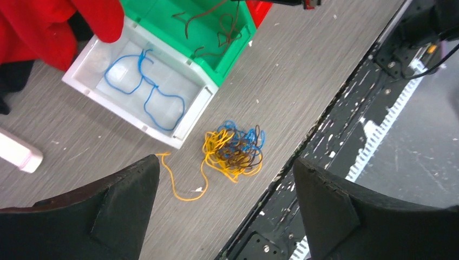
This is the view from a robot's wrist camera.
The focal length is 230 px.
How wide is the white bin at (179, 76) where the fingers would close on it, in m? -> 0.120 metres.
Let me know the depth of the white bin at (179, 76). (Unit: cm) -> 40.1 centimetres.
